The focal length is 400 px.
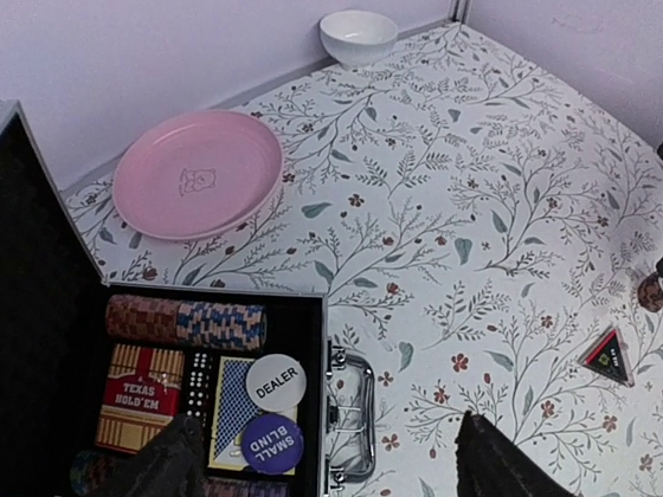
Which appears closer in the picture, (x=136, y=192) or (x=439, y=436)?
(x=439, y=436)

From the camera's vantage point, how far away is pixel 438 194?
441 mm

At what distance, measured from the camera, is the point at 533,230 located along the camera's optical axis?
417mm

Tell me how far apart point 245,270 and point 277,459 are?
0.601 feet

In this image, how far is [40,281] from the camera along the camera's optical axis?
224mm

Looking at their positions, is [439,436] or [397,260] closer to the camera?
[439,436]

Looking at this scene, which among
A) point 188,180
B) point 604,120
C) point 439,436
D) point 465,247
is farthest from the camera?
point 604,120

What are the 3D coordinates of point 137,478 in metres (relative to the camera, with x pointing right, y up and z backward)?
(-0.037, -0.045, -0.063)

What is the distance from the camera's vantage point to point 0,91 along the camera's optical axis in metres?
0.31

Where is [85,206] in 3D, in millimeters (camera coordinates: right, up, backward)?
(-294, 48, -421)

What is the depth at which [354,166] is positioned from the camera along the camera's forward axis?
46.1cm

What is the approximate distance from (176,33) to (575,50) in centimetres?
67.8

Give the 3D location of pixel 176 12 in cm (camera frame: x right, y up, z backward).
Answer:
(-18.5, 28.1, -40.2)

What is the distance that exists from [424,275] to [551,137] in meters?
0.32

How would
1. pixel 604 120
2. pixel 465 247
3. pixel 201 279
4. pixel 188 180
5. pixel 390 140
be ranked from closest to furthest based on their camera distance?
pixel 201 279 → pixel 465 247 → pixel 188 180 → pixel 390 140 → pixel 604 120

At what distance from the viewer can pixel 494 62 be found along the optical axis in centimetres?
61.5

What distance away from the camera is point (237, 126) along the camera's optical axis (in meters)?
0.47

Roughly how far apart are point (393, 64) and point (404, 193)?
0.28 metres

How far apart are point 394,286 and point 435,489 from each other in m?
0.19

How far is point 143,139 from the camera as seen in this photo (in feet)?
1.45

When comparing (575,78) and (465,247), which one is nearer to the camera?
(465,247)

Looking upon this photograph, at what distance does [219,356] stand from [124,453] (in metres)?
0.11

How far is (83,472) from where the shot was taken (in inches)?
9.08
